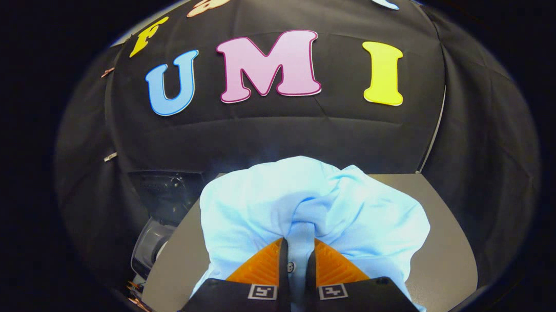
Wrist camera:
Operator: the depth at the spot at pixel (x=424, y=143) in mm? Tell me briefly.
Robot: About 504 mm from the camera.
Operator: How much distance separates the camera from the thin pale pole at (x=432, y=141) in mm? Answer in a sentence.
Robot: The camera is 495 mm from the thin pale pole at (x=432, y=141).
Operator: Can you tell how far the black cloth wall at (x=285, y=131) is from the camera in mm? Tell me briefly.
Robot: Roughly 565 mm.
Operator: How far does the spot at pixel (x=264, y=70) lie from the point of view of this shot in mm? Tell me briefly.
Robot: 485 mm from the camera.
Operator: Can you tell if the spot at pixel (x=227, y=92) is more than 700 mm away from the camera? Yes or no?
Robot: No.
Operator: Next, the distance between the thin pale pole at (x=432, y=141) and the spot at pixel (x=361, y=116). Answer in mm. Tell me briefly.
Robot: Close to 387 mm.
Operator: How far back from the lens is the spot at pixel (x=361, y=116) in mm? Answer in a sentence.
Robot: Its depth is about 509 mm.
